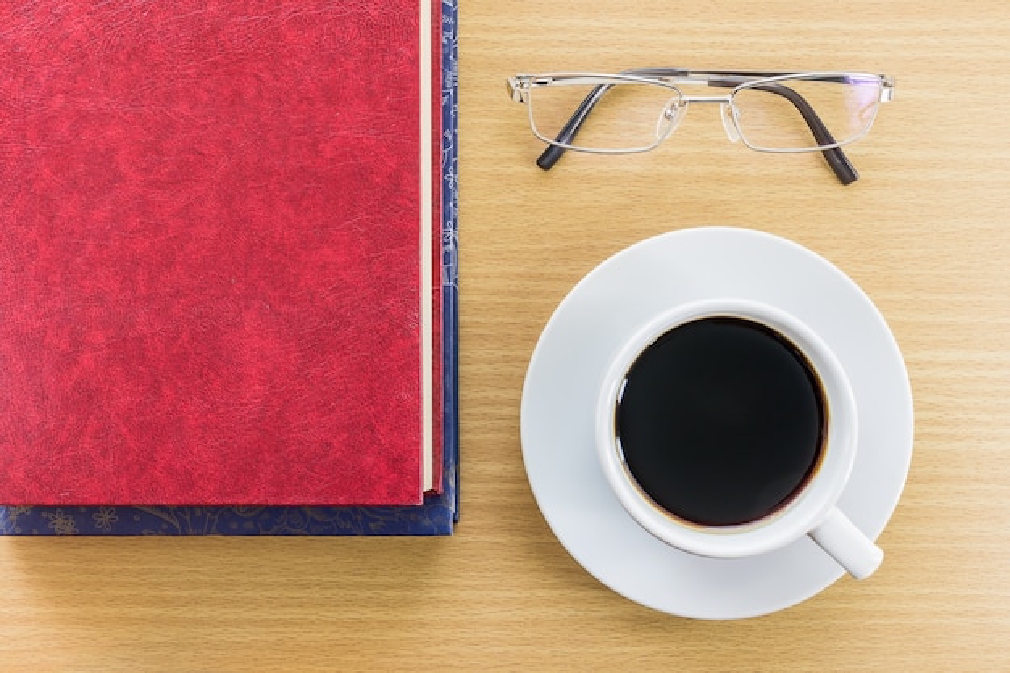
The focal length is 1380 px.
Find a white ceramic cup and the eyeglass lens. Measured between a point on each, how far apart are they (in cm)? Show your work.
White ceramic cup: at (802, 504), depth ≈ 45.5 cm
Eyeglass lens: at (799, 100), depth ≈ 50.2 cm
Gap across the image ≈ 14.1 cm
Depth gap = 50.2 − 45.5 = 4.7 cm
Straight-line distance = √(gap across the image² + depth gap²) = √(14.1² + 4.7²) = 14.9 cm
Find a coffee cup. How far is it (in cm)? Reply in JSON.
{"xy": [731, 433], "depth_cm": 48.3}
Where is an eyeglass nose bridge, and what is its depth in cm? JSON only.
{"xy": [684, 104], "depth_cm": 49.8}
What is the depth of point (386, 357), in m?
0.464
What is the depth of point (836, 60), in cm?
50.4
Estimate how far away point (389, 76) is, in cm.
46.3
